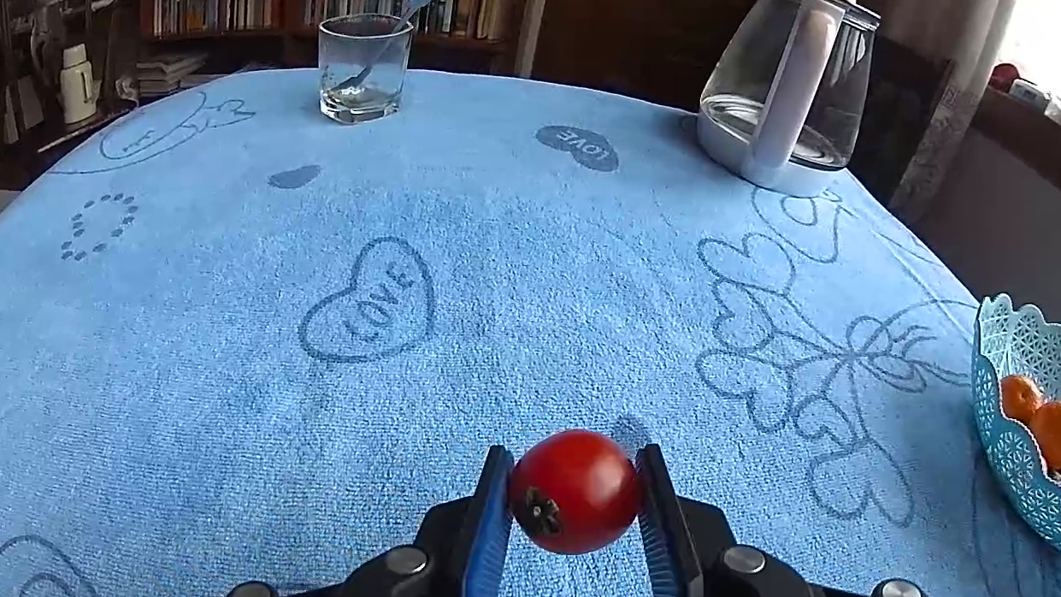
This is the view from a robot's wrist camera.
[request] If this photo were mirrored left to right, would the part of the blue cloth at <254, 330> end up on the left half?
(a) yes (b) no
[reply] (b) no
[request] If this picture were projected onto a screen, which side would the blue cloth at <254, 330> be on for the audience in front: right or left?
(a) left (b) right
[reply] (a) left
